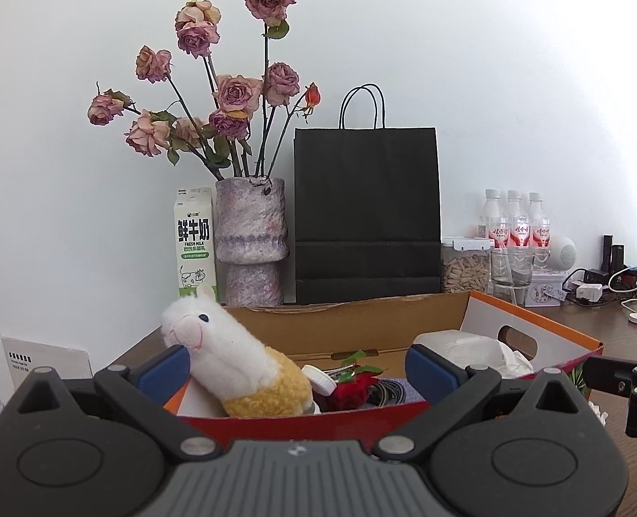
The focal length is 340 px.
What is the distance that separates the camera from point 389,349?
0.406 metres

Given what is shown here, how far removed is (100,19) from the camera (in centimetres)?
61.4

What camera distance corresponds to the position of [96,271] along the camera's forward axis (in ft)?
2.298

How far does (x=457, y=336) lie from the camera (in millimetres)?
313

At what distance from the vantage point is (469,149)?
0.660m

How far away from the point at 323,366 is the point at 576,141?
33.10 inches

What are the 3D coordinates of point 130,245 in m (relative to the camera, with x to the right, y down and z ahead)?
(-0.429, -0.032, 0.693)

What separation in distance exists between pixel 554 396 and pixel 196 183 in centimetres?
71.3

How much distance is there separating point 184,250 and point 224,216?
10.2 centimetres

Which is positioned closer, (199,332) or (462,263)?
(199,332)

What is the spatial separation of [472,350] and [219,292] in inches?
19.17

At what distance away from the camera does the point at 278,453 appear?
0.056 metres

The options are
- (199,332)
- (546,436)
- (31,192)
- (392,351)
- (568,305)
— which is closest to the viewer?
(546,436)

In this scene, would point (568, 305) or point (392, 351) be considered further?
point (568, 305)

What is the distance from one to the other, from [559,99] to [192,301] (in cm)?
93.9

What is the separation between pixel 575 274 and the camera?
67.4 cm

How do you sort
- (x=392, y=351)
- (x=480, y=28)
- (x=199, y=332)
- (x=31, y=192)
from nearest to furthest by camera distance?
(x=199, y=332) → (x=392, y=351) → (x=480, y=28) → (x=31, y=192)

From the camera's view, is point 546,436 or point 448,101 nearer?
point 546,436

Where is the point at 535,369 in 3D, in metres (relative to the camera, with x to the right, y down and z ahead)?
(0.219, 0.109, 0.276)

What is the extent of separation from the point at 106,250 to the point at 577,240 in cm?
116.8

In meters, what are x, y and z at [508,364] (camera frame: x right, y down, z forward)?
(0.170, 0.093, 0.257)

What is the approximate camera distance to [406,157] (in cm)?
55.9

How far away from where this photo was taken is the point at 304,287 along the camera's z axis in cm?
57.8
